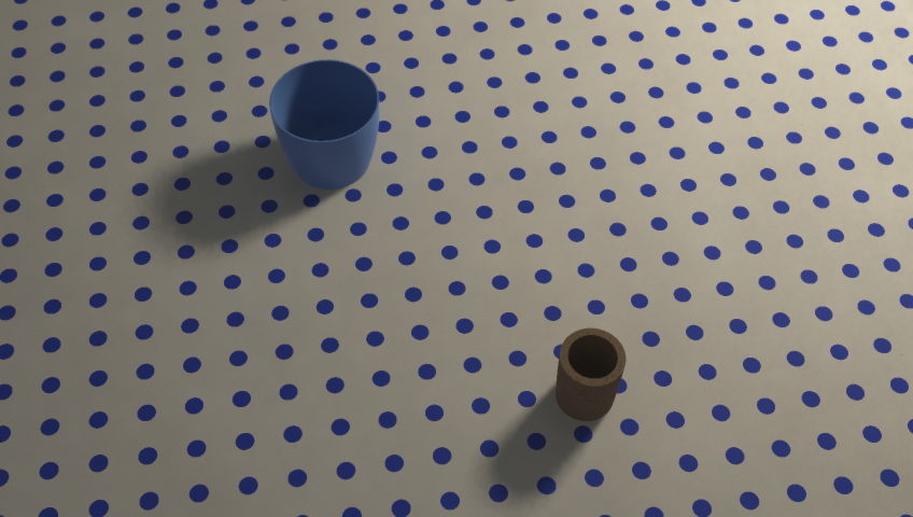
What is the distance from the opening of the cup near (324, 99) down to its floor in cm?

~5.0 cm.

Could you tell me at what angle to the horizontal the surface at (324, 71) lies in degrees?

~88 deg.

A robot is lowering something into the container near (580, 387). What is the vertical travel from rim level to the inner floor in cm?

~3.5 cm.

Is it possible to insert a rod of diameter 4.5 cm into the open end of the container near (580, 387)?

No.

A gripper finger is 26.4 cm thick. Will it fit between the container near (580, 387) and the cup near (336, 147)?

No.

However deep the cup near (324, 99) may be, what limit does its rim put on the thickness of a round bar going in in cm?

~6.0 cm.

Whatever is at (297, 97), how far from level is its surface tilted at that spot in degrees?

~83 deg.

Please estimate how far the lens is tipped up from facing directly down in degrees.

~34 deg.

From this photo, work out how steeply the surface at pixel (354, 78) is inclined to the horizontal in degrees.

~87 deg.

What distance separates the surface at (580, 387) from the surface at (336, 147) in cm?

~19.2 cm.

